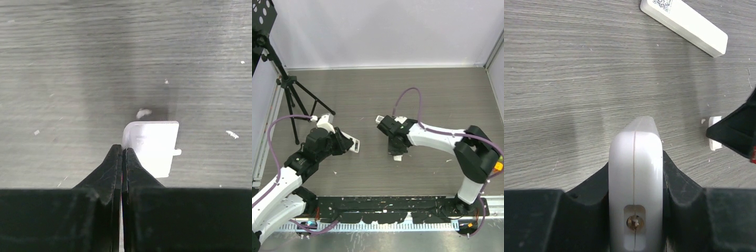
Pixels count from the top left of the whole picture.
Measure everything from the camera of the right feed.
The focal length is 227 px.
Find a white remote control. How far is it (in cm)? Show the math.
Pixel: (635, 141)
Edges: (608, 183), (662, 183)
Span in pixels = 662 - 608 = 54 px
Actual span ≈ 1.6 cm
Distance from the camera = focal length * actual span / span in pixels = 227 * 1.6 / 54 = 6.7 cm
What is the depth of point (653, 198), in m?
0.067
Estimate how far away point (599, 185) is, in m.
0.086
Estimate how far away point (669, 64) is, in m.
0.319
